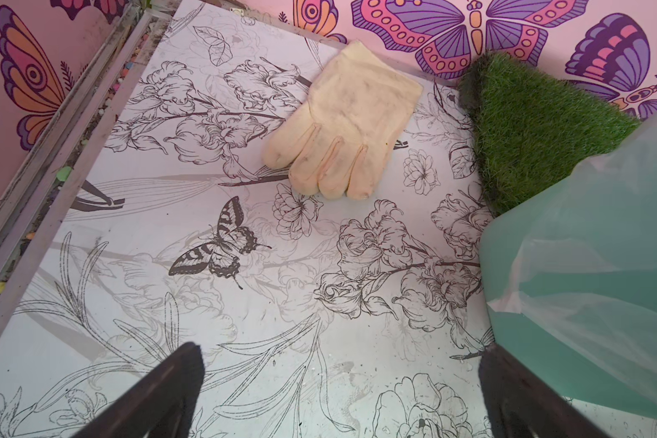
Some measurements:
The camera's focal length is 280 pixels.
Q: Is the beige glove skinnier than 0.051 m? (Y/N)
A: N.
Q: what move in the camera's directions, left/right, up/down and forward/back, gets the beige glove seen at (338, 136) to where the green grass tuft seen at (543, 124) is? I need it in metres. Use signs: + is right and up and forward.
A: 0.315, 0.034, 0.077
